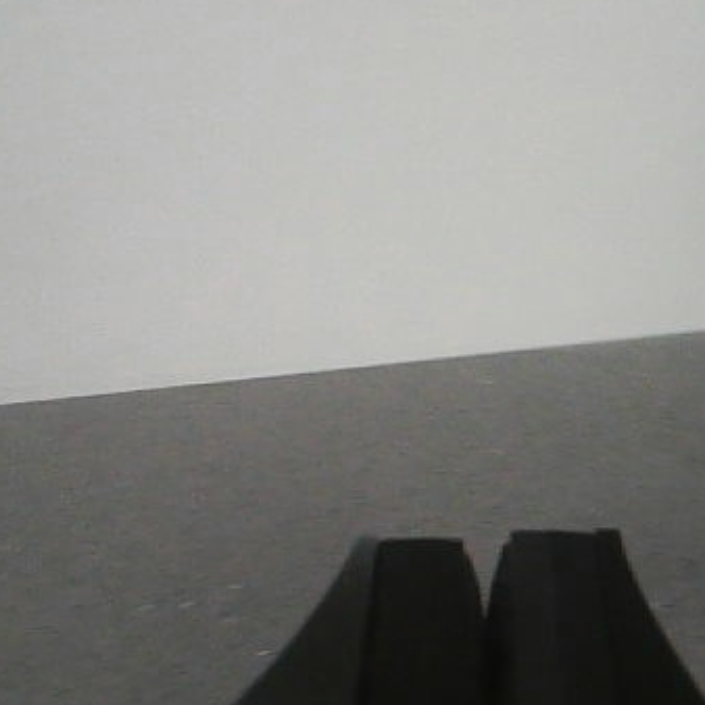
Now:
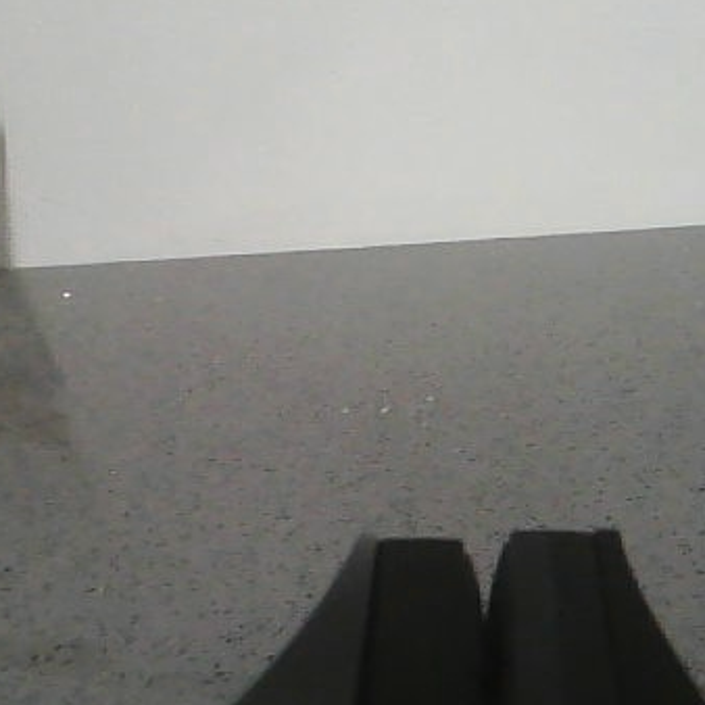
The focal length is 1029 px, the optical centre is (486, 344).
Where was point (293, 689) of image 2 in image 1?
on the gripper
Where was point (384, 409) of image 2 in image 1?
[187, 599]
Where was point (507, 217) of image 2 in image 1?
[318, 352]
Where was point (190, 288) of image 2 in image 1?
out of view
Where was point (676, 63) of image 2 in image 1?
[476, 203]
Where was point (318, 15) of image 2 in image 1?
[113, 161]
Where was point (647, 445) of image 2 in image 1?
hidden
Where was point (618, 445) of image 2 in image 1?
hidden
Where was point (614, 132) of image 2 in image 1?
[420, 268]
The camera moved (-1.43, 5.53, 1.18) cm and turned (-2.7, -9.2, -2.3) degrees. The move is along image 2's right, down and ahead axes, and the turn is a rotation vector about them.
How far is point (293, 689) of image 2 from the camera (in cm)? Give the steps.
Match in image 1: it moves with the camera, so can't triangulate
Depth ≈ 8.4 cm
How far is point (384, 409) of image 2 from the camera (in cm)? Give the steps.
Match in image 1: (187, 599)
Lens distortion: small
With the camera's turn undone = (187, 599) rotated by (2.7, 9.2, 2.3) degrees = (353, 532)
Disparity in y = 532 - 409 = 123 px
Pixels from centre = 532 - 344 = 188 px
Depth = (focal length × move down - pixels from centre × move ahead) / disparity = (1029 × 5.53 - 188 × 1.18) / 123 = (5690.37 - 221.84) / 123 = 5468.53 / 123 = 44.5 cm
